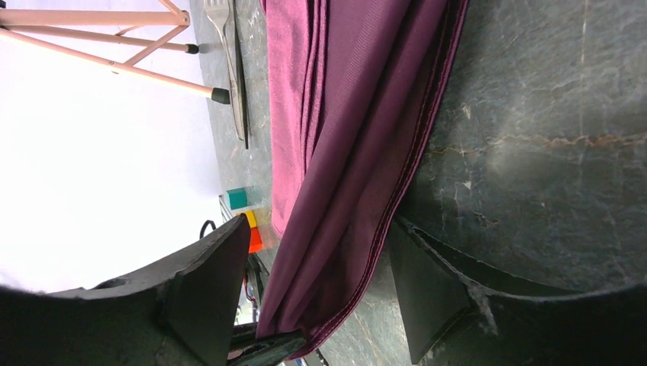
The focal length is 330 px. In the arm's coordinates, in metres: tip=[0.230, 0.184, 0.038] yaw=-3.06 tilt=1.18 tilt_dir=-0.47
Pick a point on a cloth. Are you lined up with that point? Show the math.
Cloth: at (360, 52)
Where the gripper would land if it went straight down: (318, 221)
Offset right in the image ~ 0.019 m
Offset up in the image ~ 0.071 m
Image right, in the arm's axes = (cos(yaw), sin(yaw)) = (cos(-3.06), sin(-3.06)) = (-0.997, -0.082)
Image up, in the arm's axes = (-sin(yaw), cos(yaw)) = (0.082, -0.997)
Move = offset right * image right + offset up * image up = 0.019 * (-0.997, -0.082) + 0.071 * (0.082, -0.997) = (-0.013, -0.072) m
Target = tip + move = (0.230, 0.184) + (-0.013, -0.072) = (0.217, 0.112) m
Distance to move = sqrt((-0.013)**2 + (-0.072)**2) = 0.073 m
Lined up (within 0.02 m)? 0.073 >= 0.02, so no
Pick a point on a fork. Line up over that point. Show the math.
Fork: at (219, 14)
Where the gripper would land if it went straight down: (318, 221)
Offset right in the image ~ -0.343 m
Offset up in the image ~ 0.113 m
Image right, in the arm's axes = (cos(yaw), sin(yaw)) = (cos(-3.06), sin(-3.06)) = (-0.997, -0.082)
Image up, in the arm's axes = (-sin(yaw), cos(yaw)) = (0.082, -0.997)
Move = offset right * image right + offset up * image up = -0.343 * (-0.997, -0.082) + 0.113 * (0.082, -0.997) = (0.351, -0.085) m
Target = tip + move = (0.230, 0.184) + (0.351, -0.085) = (0.581, 0.099) m
Distance to move = sqrt(0.351**2 + (-0.085)**2) = 0.361 m
Lined up before moving (within 0.02 m)? 0.361 >= 0.02, so no
